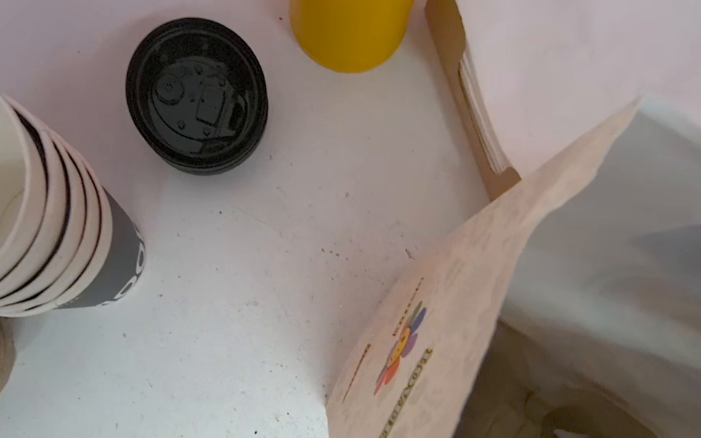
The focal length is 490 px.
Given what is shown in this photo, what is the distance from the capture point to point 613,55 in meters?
0.38

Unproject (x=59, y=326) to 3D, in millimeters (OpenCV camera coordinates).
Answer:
(-206, 71, 326)

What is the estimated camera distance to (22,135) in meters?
0.18

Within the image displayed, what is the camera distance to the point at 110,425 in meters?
0.32

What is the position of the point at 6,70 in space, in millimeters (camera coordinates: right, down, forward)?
(-257, -101, 364)

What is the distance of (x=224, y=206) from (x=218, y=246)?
28mm

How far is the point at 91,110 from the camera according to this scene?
1.196 ft

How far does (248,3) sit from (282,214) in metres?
0.16

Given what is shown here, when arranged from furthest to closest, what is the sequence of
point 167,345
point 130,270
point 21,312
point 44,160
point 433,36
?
point 433,36
point 167,345
point 130,270
point 21,312
point 44,160

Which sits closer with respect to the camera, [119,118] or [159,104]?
[159,104]

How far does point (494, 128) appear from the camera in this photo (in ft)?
1.18

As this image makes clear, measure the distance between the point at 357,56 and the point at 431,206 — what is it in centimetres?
11.6

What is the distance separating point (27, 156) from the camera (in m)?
0.17

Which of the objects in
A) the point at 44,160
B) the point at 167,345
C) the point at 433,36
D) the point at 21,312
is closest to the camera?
the point at 44,160

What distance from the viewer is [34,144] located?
0.613 feet

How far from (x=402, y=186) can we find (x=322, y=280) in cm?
9.0

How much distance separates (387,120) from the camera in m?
0.39

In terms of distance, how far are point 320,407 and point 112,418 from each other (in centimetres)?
14.5

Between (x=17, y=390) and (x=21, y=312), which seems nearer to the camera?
(x=21, y=312)

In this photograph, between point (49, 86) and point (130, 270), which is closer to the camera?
point (130, 270)

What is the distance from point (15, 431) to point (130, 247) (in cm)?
15.3

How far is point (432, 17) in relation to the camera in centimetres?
40.0

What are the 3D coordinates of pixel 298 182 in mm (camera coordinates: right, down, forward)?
(-40, -23, 370)
